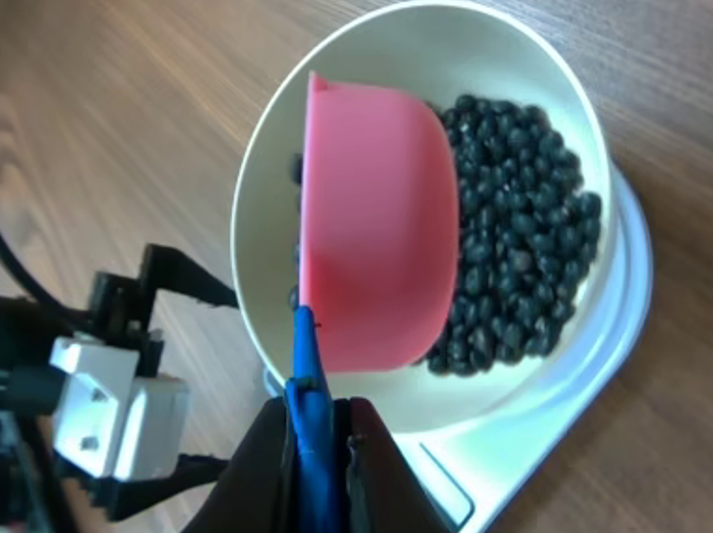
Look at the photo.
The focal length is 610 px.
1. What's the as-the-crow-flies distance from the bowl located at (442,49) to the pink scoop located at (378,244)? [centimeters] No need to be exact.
15
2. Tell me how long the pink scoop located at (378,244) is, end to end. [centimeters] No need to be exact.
7
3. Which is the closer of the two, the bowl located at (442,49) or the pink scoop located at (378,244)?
pink scoop
